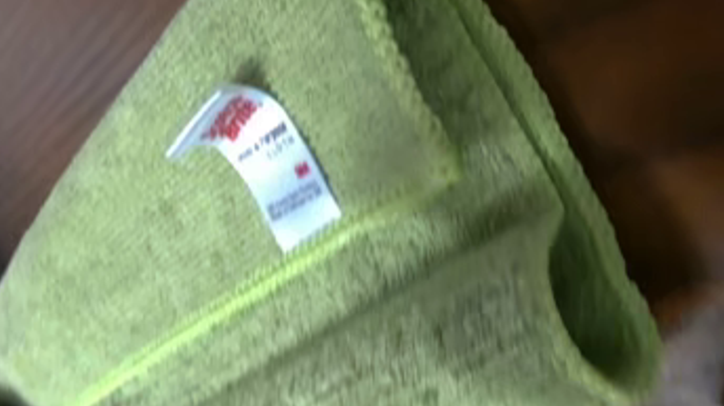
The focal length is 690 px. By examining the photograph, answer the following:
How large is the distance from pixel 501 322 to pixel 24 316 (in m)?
0.178

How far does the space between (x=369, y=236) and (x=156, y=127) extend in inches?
2.45

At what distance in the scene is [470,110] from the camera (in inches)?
4.62

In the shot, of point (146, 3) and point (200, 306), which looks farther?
point (146, 3)

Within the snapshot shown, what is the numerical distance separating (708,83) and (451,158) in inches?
1.62

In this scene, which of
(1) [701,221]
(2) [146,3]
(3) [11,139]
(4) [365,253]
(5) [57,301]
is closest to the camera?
(1) [701,221]

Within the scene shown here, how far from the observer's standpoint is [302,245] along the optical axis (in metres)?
0.142

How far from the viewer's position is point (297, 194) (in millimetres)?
140

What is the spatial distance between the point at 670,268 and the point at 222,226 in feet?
0.314

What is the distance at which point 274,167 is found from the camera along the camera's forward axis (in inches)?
5.57

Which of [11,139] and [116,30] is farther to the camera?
[11,139]

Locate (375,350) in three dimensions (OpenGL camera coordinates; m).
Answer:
(0.003, -0.026, -0.121)

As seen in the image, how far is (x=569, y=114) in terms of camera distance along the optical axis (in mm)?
112

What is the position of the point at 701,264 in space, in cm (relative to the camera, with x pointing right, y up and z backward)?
(5.2, -0.9, -10.0)

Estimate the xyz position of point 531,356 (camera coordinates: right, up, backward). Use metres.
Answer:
(0.025, -0.023, -0.098)

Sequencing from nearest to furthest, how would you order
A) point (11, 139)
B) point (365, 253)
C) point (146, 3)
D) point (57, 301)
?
point (365, 253)
point (146, 3)
point (57, 301)
point (11, 139)

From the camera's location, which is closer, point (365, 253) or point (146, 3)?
point (365, 253)

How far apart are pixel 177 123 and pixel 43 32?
0.100 m

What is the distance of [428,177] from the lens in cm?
11.9

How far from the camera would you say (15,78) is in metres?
0.246

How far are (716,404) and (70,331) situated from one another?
0.178 metres

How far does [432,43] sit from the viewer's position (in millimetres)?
120

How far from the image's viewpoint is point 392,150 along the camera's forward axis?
122mm
